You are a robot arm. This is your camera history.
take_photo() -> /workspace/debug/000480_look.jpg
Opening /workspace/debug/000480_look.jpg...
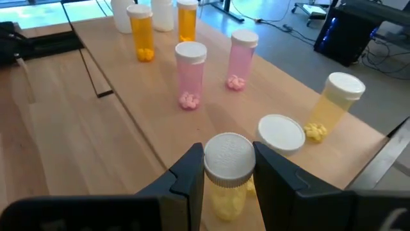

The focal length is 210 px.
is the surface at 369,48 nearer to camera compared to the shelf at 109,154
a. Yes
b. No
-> b
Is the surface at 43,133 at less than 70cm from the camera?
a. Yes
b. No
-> a
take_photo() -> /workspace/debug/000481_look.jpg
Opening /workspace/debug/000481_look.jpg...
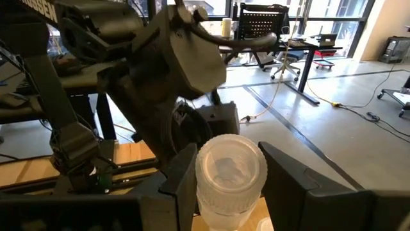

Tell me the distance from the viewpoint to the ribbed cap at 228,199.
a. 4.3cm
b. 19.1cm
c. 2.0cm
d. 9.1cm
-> d
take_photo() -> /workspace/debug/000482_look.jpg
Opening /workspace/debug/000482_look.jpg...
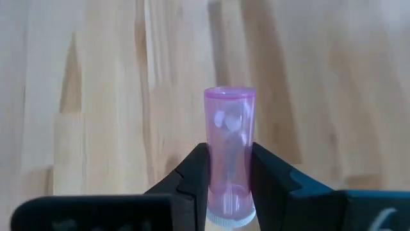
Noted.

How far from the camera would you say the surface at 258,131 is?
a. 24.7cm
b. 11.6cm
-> a
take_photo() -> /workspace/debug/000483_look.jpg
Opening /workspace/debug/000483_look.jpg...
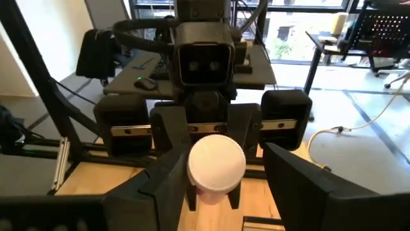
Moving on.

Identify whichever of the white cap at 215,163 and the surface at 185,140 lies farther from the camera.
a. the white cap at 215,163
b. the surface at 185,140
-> b
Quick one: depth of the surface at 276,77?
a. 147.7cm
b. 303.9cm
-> b
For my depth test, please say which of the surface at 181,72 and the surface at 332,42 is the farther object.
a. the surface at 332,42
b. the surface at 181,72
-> a
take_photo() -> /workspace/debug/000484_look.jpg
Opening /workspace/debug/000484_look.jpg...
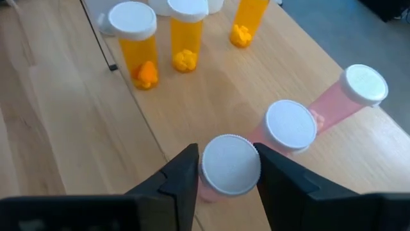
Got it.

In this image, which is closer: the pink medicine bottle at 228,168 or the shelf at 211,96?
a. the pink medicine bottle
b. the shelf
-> a
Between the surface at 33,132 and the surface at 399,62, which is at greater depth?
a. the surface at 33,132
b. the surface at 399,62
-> b
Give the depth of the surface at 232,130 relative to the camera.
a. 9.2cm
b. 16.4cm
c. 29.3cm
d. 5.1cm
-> b
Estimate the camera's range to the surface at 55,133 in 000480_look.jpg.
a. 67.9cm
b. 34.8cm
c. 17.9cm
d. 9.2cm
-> b
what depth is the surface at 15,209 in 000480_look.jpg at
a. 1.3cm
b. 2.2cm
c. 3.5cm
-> c
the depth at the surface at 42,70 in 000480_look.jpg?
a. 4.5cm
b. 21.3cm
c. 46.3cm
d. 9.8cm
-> c
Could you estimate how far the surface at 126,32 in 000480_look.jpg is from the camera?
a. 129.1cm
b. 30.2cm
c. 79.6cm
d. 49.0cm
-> b
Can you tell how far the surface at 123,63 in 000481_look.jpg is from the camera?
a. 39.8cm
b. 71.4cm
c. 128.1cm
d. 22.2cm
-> d
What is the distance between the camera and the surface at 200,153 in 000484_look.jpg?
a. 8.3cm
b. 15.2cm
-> b
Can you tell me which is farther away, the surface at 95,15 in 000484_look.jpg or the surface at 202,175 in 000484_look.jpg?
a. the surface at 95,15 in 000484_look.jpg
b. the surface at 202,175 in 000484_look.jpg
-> a
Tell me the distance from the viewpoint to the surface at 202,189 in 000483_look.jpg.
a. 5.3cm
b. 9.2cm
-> b
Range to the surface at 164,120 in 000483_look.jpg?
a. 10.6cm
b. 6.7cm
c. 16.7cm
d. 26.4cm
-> c
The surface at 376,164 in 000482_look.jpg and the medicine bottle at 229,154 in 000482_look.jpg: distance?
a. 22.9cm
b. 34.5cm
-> a
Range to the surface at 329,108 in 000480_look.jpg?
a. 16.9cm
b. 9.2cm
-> a
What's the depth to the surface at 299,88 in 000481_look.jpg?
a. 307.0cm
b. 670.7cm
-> a
